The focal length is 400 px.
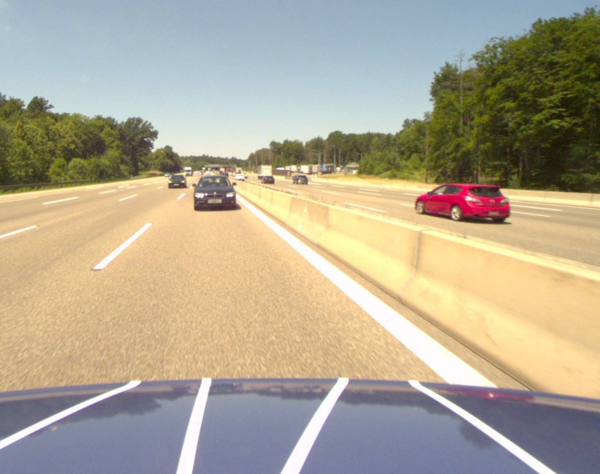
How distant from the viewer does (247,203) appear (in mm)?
20561

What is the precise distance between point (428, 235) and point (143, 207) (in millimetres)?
12250

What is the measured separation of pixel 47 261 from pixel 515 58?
8344 cm

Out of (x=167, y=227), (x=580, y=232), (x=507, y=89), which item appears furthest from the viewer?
(x=507, y=89)

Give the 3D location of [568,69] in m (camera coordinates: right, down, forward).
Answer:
(34.61, -23.03, 61.65)

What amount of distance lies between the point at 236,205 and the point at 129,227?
800 centimetres

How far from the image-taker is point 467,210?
654 inches

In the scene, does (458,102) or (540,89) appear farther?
(458,102)

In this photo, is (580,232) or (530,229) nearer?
(530,229)

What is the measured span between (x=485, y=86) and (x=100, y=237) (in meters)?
79.1

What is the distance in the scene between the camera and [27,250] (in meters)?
8.03

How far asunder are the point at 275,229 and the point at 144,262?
4920 millimetres

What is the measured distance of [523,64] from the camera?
73.0 m

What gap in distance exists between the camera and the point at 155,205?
19.7 metres

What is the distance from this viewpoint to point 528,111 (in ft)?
229

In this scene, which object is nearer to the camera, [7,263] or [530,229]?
[7,263]

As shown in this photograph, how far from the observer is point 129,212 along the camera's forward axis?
16.0 meters

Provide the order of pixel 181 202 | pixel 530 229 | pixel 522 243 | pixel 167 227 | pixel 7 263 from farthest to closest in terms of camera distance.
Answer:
pixel 181 202
pixel 530 229
pixel 522 243
pixel 167 227
pixel 7 263

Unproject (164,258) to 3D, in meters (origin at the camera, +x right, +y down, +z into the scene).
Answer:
(-2.73, 0.44, 7.66)

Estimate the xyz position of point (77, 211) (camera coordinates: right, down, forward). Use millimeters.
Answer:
(-10113, -1014, 16505)

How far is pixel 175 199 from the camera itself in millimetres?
23296

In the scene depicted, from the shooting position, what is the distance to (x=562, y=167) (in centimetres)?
7670

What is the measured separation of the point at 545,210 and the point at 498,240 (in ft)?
7.64
